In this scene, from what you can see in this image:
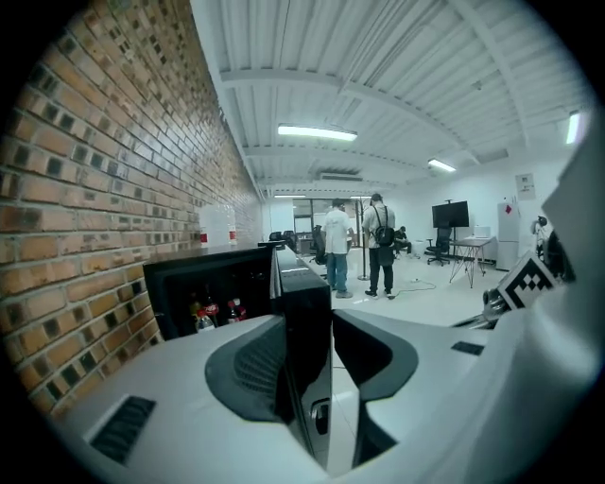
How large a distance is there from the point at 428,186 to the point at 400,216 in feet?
4.638

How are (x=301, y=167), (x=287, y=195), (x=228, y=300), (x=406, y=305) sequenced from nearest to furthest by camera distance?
(x=228, y=300) → (x=406, y=305) → (x=301, y=167) → (x=287, y=195)

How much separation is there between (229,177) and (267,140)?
1490 mm

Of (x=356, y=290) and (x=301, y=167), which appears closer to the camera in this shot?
(x=356, y=290)

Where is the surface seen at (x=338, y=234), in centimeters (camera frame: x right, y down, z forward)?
(50.2, -1.8, 217.0)

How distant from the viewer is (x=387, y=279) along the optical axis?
1952 millimetres

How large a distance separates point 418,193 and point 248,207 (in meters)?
5.252

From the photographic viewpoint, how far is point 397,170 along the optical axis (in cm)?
387.3

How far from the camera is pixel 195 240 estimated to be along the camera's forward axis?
83.5 centimetres

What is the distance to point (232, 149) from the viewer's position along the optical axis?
65.66 inches

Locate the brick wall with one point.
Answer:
(113, 188)

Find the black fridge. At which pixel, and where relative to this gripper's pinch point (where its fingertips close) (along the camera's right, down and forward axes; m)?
[204, 279], offset (-0.410, 0.118, 0.373)

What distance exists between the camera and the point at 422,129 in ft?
6.298

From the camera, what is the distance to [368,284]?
258.5cm

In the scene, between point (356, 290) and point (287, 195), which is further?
point (287, 195)

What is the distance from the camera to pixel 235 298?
55.3 cm

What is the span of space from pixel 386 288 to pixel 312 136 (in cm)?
308.2

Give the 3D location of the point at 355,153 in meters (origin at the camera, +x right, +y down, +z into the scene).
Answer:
(1.240, -2.070, 3.189)

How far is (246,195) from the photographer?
108.27 inches
